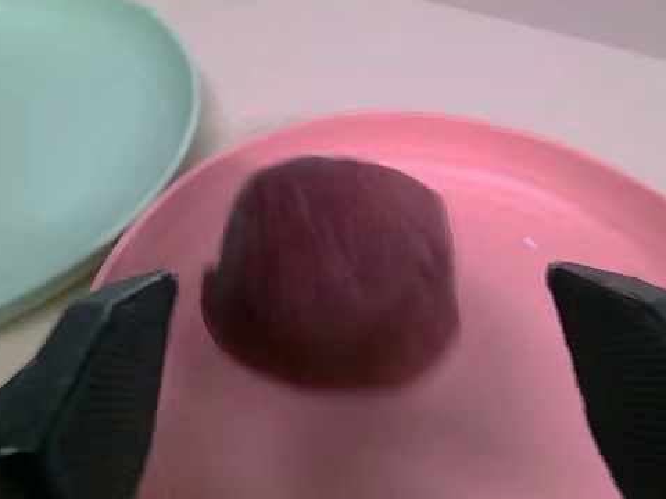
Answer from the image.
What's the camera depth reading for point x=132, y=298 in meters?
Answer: I'd estimate 0.080 metres.
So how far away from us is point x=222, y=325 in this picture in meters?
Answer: The depth is 0.135 metres.
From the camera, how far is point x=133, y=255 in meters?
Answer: It's roughly 0.148 metres from the lens.
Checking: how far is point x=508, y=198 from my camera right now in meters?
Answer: It's 0.198 metres away.
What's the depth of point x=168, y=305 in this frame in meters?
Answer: Looks like 0.095 metres.
